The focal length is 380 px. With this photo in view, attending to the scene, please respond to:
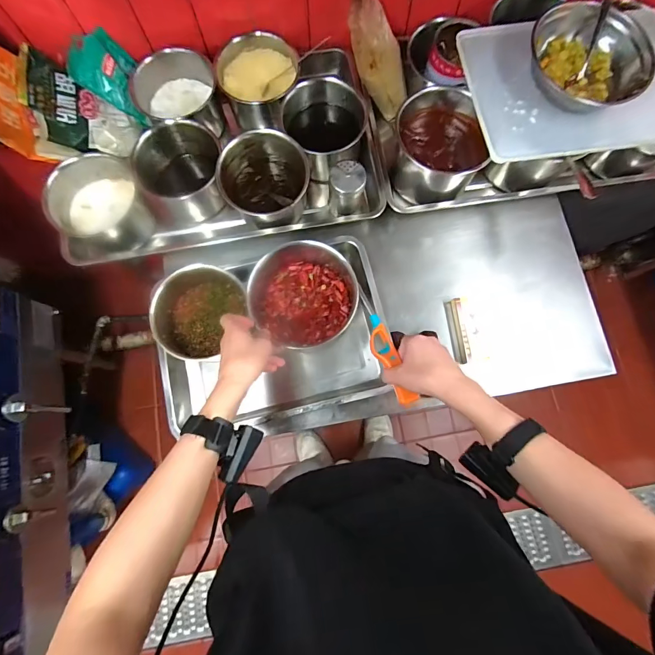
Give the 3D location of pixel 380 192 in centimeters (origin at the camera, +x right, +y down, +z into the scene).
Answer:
(10.1, -25.3, 70.7)

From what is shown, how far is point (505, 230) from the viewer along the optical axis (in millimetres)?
772

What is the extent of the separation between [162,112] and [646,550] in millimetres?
975

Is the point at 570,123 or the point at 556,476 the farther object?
the point at 570,123

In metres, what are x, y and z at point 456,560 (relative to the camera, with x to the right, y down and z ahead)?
(0.127, 0.230, 0.370)

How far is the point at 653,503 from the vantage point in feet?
4.412

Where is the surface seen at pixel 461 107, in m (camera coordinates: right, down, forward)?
(0.243, -0.400, 0.683)

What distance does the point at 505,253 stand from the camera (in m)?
0.781

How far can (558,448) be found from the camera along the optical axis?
40.4 centimetres

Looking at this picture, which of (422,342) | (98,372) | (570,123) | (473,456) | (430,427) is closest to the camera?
(473,456)

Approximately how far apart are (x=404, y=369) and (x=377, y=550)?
227 millimetres

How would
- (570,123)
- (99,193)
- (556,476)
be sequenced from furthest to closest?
(99,193) → (570,123) → (556,476)

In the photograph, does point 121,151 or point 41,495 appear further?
point 41,495

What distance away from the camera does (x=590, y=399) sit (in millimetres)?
1306

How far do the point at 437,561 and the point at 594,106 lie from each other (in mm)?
734

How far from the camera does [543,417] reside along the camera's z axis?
1.346 metres

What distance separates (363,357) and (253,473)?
0.880 metres

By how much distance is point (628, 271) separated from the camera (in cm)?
141.4

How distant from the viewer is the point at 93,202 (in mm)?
702

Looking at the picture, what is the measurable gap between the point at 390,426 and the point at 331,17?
1212 millimetres

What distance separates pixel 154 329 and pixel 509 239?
2.297 feet

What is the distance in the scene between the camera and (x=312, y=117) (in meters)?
0.715

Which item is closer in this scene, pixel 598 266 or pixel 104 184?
pixel 104 184
